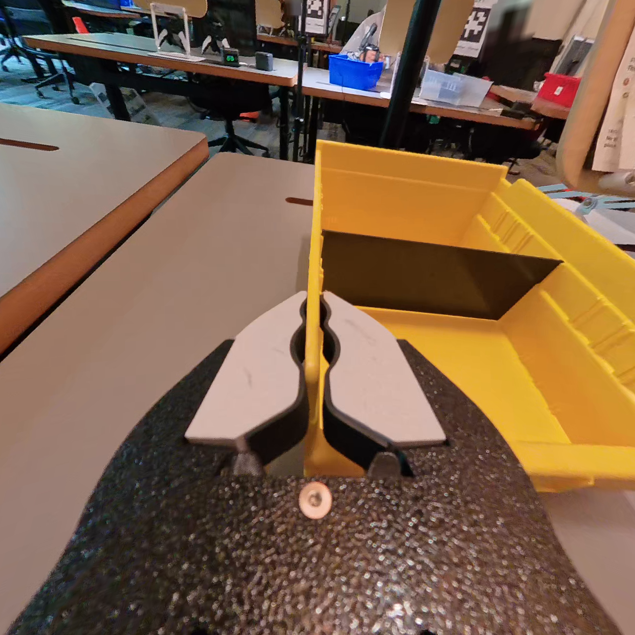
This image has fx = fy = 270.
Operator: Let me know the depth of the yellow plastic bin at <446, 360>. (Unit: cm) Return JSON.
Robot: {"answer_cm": 22.7}
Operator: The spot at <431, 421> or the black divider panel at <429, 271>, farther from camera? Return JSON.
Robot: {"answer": "black divider panel at <429, 271>"}
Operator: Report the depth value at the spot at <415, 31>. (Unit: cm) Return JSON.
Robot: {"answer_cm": 53.6}
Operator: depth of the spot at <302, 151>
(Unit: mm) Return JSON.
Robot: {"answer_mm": 1957}
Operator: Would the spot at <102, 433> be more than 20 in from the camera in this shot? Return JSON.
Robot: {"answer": false}
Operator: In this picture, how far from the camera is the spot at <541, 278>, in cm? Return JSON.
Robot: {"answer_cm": 22.5}
